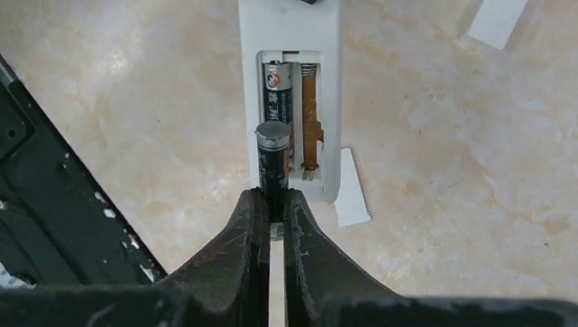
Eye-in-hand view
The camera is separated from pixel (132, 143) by 0.39 m.
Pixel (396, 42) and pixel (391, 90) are 0.04 m apart.
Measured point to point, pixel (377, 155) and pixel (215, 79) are 0.15 m apart.
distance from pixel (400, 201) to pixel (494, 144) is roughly 0.08 m
